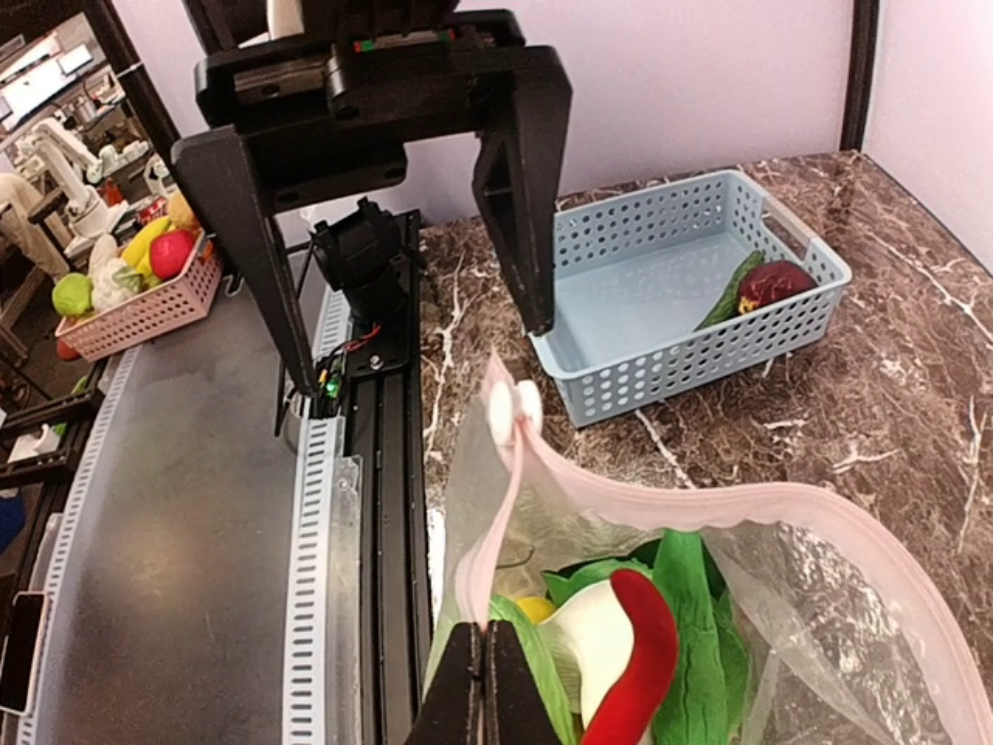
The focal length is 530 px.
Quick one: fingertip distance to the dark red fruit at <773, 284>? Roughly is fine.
The fingertips are 17 inches from the dark red fruit at <773, 284>.
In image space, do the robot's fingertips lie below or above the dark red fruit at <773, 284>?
The robot's fingertips appear below the dark red fruit at <773, 284> in the 2D image.
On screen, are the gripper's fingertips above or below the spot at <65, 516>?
In the frame, the gripper's fingertips are below the spot at <65, 516>.
